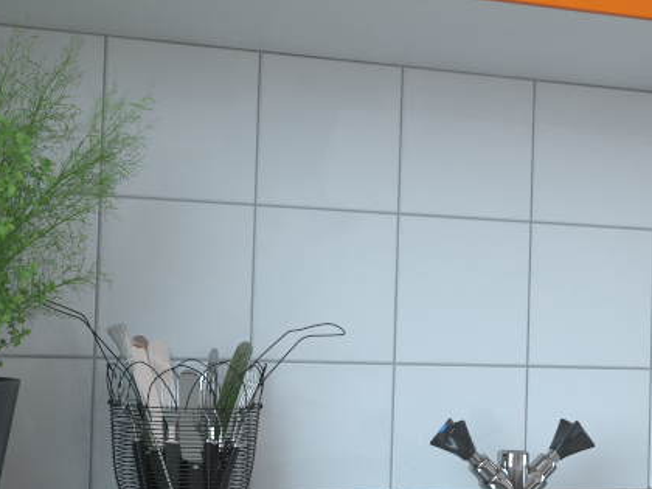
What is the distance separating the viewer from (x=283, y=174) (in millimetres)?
1663

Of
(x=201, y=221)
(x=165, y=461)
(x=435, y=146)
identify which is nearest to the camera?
(x=165, y=461)

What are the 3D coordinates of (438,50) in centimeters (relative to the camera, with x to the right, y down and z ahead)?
(13, -23, 163)

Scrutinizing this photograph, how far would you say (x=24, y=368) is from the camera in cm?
154

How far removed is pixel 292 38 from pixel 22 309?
45cm

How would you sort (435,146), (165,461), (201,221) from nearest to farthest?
1. (165,461)
2. (201,221)
3. (435,146)

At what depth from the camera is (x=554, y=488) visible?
5.81ft

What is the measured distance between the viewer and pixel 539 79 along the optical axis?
1.80 meters

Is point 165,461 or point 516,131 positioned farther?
point 516,131

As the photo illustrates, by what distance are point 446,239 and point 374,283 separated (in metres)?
0.11

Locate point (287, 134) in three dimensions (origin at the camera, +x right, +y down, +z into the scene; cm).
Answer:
(-5, -13, 167)

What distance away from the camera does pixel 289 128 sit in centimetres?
167

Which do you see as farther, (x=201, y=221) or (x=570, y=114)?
(x=570, y=114)

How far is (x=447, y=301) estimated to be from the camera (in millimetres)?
1731

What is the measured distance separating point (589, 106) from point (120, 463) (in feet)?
2.51

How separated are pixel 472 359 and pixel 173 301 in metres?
0.40

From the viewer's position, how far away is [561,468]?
1.78 metres

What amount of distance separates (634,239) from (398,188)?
1.14 ft

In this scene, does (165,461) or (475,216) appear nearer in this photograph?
(165,461)

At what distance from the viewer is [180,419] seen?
5.04 ft

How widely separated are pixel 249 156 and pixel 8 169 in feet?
1.90

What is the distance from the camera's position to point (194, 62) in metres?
1.63

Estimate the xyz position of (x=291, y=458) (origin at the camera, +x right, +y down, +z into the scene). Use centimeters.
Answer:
(-4, 26, 165)
